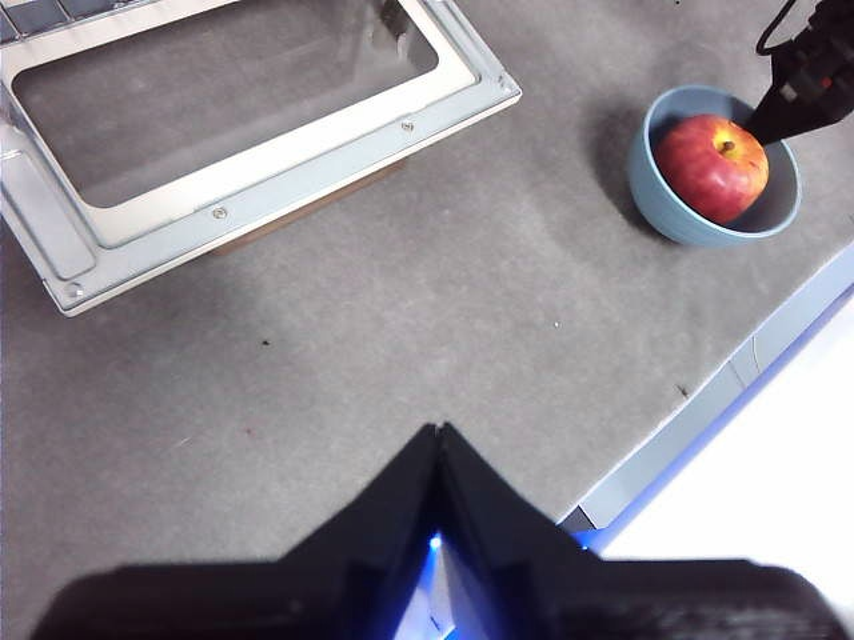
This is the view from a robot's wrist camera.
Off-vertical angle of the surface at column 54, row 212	88 deg
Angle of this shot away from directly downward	23 deg
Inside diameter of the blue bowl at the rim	110 mm
